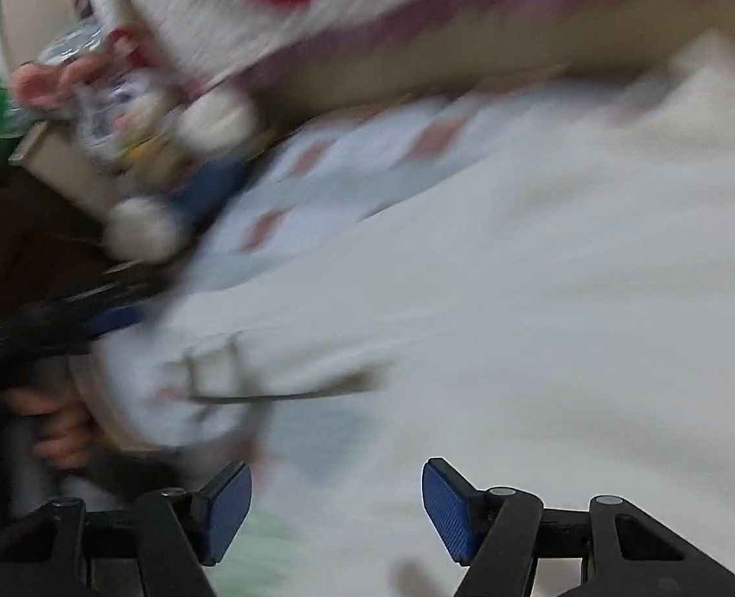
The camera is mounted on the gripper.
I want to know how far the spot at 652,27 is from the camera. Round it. The spot at 652,27 sits about 32 cm away.
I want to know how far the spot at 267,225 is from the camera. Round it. The spot at 267,225 sits about 65 cm away.
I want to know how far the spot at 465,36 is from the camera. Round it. The spot at 465,36 sits about 47 cm away.
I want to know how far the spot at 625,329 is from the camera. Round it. The spot at 625,329 sits about 25 cm away.
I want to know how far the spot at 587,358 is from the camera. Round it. The spot at 587,358 sits about 26 cm away.
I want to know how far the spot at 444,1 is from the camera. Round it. The spot at 444,1 sits about 43 cm away.
